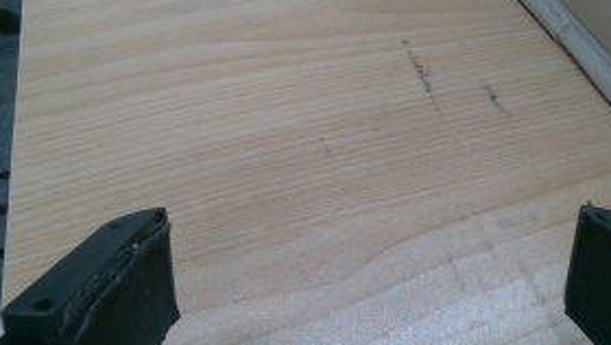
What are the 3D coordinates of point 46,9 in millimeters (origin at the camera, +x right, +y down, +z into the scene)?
(-116, -73, 221)

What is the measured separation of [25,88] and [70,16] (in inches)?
1.74

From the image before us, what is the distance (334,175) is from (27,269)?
0.10 m

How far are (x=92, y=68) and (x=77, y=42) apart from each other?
0.064 ft

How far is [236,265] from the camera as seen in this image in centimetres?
14.1

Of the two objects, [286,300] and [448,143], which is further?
[448,143]

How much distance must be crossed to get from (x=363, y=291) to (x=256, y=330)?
0.03 metres

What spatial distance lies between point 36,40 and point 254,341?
6.51 inches

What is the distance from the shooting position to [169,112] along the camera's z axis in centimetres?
17.9

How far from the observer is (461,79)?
0.18 metres

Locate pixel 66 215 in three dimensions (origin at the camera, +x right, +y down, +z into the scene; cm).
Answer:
(-7.8, 1.4, 15.6)

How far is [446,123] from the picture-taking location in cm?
16.8

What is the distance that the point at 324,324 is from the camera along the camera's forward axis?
0.13 meters

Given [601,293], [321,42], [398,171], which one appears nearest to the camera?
[601,293]

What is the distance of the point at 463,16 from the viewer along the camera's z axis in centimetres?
20.0

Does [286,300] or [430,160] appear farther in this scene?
[430,160]

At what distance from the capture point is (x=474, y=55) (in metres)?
0.19

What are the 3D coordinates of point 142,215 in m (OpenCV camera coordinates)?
(-0.031, 0.008, 0.090)

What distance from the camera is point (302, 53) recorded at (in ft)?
0.63

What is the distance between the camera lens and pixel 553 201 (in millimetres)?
146

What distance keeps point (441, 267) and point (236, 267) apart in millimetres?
61

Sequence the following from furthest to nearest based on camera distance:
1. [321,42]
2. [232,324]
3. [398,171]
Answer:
[321,42] > [398,171] > [232,324]

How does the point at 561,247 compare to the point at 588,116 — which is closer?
the point at 561,247
